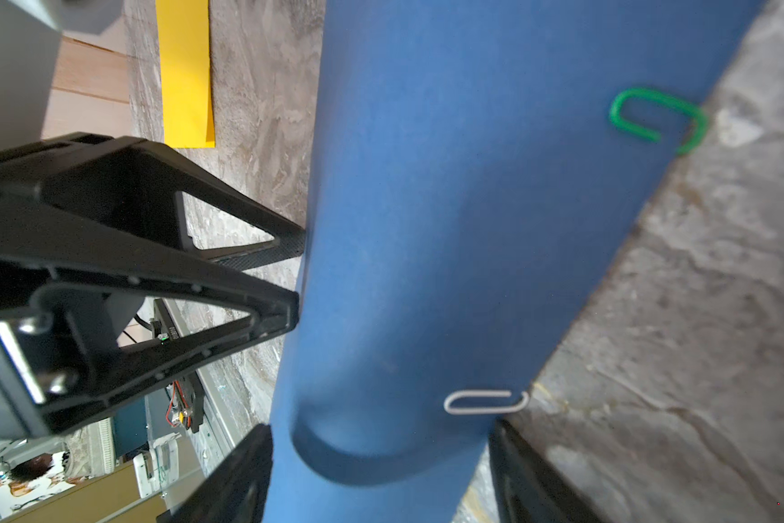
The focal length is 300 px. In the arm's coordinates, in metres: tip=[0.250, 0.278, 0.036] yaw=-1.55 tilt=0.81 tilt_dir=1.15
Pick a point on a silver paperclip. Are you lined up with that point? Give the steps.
Silver paperclip: at (486, 403)
Going straight down, the gripper lands at: (435, 403)
Error right in the image ≈ 0.022 m
Error up in the image ≈ 0.011 m
Image right, in the arm's axes = (cos(yaw), sin(yaw)) = (cos(-1.55), sin(-1.55)) = (0.021, -1.000)
Image up, in the arm's axes = (-sin(yaw), cos(yaw)) = (1.000, 0.021)
Move = error right × image right + error up × image up = 0.022 × (0.021, -1.000) + 0.011 × (1.000, 0.021) = (0.011, -0.022) m
New position = tip + move = (0.250, 0.278) + (0.011, -0.022) = (0.261, 0.256) m
Length of the move = √(0.011² + (-0.022)²) = 0.025 m
Lined up (within 0.02 m)? 0.025 ≥ 0.02, so no
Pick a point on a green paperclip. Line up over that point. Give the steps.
Green paperclip: at (657, 117)
Going straight down, the gripper lands at: (435, 403)
Error right in the image ≈ 0.055 m
Error up in the image ≈ 0.083 m
Image right, in the arm's axes = (cos(yaw), sin(yaw)) = (cos(-1.55), sin(-1.55)) = (0.021, -1.000)
Image up, in the arm's axes = (-sin(yaw), cos(yaw)) = (1.000, 0.021)
Move = error right × image right + error up × image up = 0.055 × (0.021, -1.000) + 0.083 × (1.000, 0.021) = (0.084, -0.053) m
New position = tip + move = (0.250, 0.278) + (0.084, -0.053) = (0.334, 0.225) m
Length of the move = √(0.084² + (-0.053)²) = 0.099 m
Lined up before the move (within 0.02 m)? 0.099 ≥ 0.02, so no
